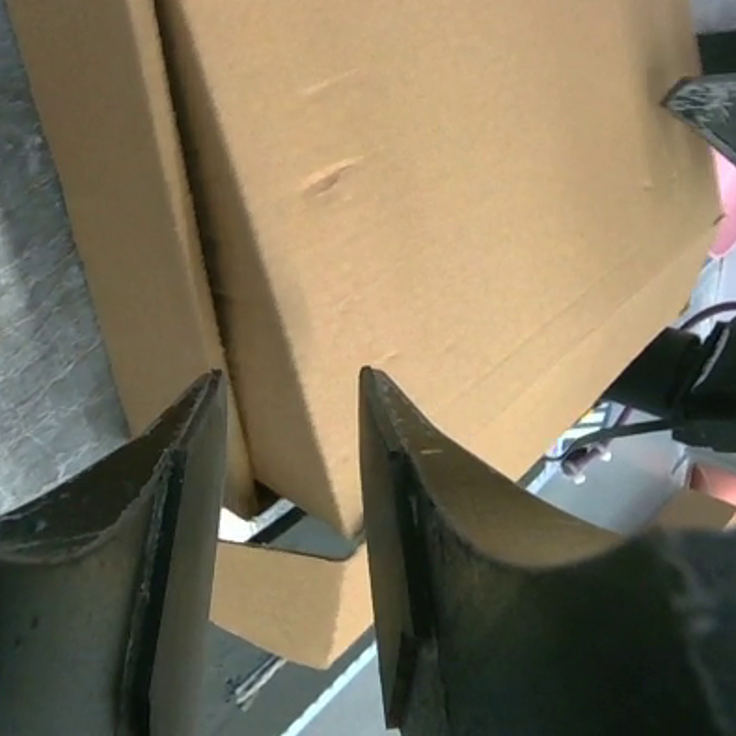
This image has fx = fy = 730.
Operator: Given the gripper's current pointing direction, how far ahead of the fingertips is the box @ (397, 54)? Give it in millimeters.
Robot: About 84 millimeters along the axis.
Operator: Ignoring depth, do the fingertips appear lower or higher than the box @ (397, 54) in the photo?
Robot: In the photo, the fingertips appear lower than the box @ (397, 54).
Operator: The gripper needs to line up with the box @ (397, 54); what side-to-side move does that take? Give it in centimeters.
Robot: I'd say 2.7 centimeters to the right.
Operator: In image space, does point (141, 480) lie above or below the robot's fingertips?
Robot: In the shot, point (141, 480) is below the robot's fingertips.
